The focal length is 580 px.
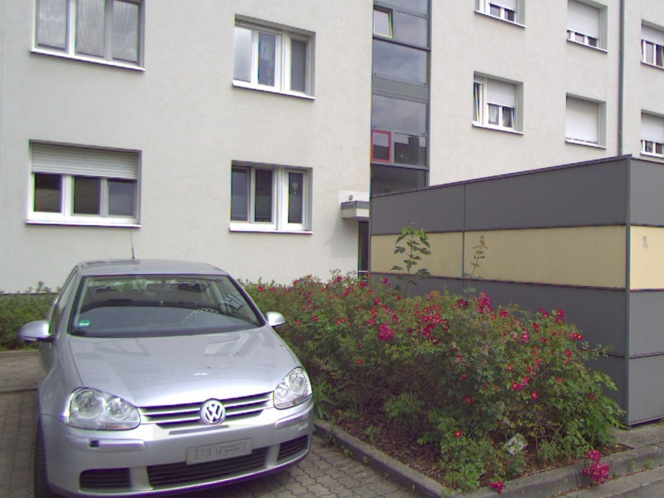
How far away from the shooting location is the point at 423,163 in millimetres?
13790

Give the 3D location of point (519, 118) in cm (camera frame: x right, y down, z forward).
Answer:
(510, -339, 1519)

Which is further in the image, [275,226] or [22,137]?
[275,226]

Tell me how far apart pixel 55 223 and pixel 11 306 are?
205 centimetres

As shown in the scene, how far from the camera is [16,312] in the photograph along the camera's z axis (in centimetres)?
866

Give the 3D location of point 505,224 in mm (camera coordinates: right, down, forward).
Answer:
(1867, -250, 6059)

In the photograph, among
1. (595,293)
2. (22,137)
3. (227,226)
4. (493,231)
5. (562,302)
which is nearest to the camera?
(595,293)

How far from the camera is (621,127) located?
17065mm

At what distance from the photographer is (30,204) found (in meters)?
10.7

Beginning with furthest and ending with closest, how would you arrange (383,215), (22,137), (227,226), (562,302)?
(227,226), (22,137), (383,215), (562,302)

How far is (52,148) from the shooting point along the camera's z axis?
10.7m

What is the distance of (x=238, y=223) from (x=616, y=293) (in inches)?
339

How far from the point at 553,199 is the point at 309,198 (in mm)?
7612

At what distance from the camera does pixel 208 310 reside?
515 cm

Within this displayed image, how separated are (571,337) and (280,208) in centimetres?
834

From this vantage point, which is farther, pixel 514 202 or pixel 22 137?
pixel 22 137

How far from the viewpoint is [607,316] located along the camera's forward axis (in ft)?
15.8

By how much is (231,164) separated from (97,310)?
6.39m

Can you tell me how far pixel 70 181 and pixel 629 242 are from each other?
31.1 feet

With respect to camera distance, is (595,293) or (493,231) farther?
(493,231)

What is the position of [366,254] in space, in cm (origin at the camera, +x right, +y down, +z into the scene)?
(53, 7, 864)

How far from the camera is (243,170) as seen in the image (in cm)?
1229

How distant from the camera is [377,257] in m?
8.40
